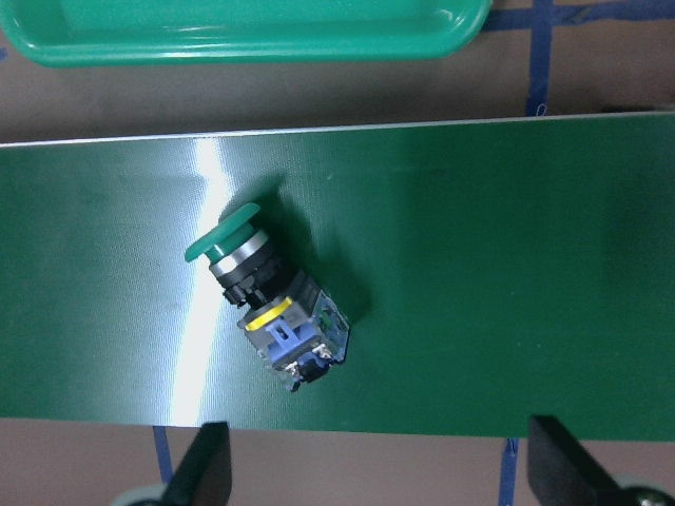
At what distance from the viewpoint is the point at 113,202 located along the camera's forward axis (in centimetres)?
23.1

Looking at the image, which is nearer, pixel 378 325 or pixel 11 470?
pixel 378 325

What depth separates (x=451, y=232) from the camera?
0.21 m

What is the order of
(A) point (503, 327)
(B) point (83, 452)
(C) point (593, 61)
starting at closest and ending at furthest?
(A) point (503, 327)
(C) point (593, 61)
(B) point (83, 452)

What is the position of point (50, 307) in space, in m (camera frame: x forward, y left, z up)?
(0.253, 0.149, -0.028)

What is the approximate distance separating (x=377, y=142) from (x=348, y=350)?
0.10 m

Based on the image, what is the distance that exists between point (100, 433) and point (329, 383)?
0.22 metres

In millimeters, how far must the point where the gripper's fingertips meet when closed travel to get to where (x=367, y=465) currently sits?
203

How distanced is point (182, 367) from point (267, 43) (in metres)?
0.17

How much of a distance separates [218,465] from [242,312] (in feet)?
0.37

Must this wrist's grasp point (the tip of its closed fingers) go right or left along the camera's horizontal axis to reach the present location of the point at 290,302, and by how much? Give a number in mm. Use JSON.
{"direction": "left", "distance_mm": 32}

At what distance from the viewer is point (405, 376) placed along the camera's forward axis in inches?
9.34

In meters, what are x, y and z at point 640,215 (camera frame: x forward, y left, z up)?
(0.202, -0.125, 0.016)

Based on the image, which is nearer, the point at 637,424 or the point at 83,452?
the point at 637,424

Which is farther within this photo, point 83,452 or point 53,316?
point 83,452

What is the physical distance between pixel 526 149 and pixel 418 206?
4.9 centimetres

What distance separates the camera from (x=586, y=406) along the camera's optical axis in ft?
0.75

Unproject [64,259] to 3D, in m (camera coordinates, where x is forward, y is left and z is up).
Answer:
(0.243, 0.137, -0.003)

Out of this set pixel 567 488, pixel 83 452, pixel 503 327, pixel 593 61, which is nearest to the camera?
pixel 567 488

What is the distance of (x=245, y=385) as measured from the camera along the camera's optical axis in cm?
25.1

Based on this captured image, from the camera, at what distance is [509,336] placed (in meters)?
0.23

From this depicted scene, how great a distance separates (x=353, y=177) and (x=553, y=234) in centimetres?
8.9

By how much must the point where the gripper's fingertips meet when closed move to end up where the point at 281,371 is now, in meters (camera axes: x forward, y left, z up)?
(0.052, 0.037, 0.006)

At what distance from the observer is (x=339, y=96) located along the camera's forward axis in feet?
0.88

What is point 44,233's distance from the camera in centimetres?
24.0

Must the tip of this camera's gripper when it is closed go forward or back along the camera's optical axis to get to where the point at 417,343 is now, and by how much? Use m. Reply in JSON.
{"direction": "forward", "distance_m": 0.071}

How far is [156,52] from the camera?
24.9cm
